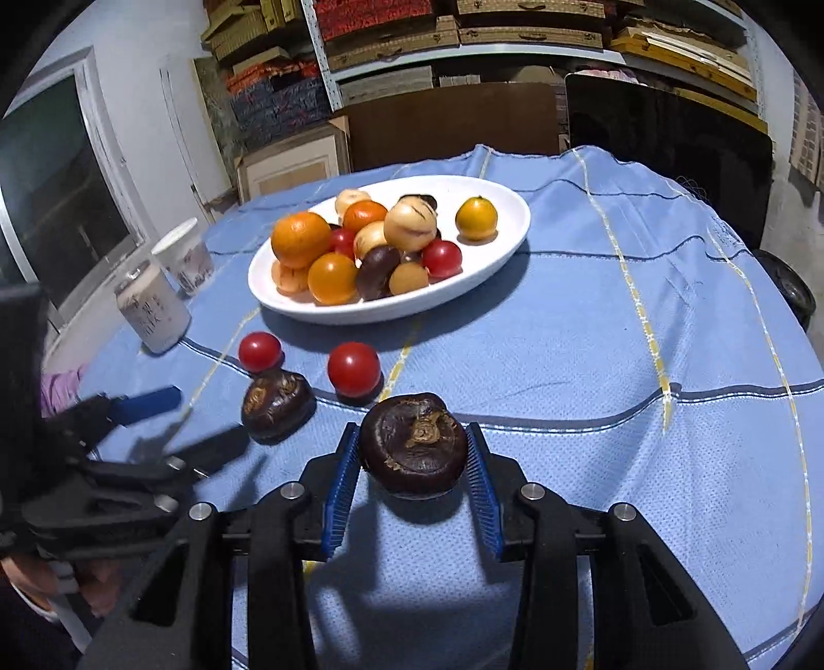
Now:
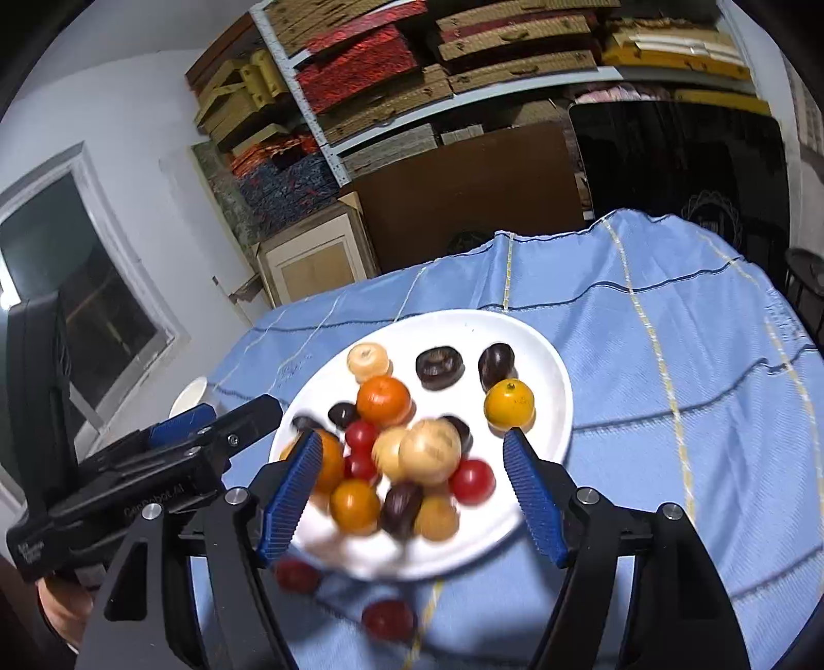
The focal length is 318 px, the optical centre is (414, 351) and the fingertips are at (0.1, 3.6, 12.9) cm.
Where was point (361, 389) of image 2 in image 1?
[347, 210]
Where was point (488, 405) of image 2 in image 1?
[459, 211]
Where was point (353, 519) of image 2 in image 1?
[330, 282]
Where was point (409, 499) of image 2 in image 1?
[387, 253]
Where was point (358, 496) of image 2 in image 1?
[338, 263]
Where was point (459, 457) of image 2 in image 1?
[433, 235]
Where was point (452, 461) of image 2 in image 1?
[429, 228]
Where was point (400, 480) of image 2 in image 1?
[380, 245]
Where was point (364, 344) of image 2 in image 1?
[352, 190]
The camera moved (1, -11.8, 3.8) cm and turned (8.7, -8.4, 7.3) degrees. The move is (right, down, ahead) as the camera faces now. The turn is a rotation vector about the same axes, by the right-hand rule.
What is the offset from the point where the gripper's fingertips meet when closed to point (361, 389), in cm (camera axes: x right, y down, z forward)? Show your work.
Match in image 1: (347, 210)
Lens distortion: too large to triangulate
Depth by eye ≈ 26.2 cm
Right of the camera = (x − centre x) × depth ÷ focal length = (361 − 414) × 26.2 ÷ 318 = -4.4 cm
Down from the camera = (y − centre y) × depth ÷ focal length = (389 − 351) × 26.2 ÷ 318 = 3.1 cm
Offset = (right, down, depth) − fingertips = (-4.4, 3.1, 26.2) − (0.1, 3.6, 12.9) = (-4.5, -0.5, 13.3) cm
Would closing now pinch that exact spot? no
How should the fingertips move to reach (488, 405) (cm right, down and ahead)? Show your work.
Match in image 1: (459, 211)
Lens distortion: too large to triangulate
Depth by eye ≈ 21.3 cm
Right of the camera ≈ 5.1 cm
Down from the camera ≈ 3.7 cm
Offset = (right, down, depth) − fingertips = (5.1, 3.7, 21.3) − (0.1, 3.6, 12.9) = (5.0, 0.1, 8.4) cm
Would closing now pinch that exact spot? no
